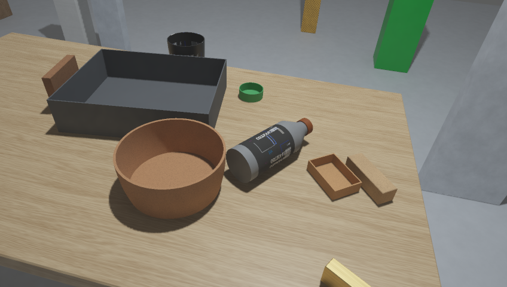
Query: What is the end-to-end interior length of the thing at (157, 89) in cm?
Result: 27 centimetres
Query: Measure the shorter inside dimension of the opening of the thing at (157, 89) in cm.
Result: 21 centimetres
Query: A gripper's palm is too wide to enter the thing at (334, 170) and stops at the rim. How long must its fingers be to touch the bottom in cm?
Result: 2 centimetres
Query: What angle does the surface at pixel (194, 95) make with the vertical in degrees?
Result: 90°
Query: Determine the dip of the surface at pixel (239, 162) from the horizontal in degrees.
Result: 90°
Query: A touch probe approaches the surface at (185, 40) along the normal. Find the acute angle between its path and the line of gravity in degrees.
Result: 88°
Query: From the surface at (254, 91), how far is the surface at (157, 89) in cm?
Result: 21 centimetres
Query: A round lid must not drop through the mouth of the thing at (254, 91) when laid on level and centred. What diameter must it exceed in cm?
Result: 5 centimetres
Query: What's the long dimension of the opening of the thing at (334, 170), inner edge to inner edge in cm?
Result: 7 centimetres
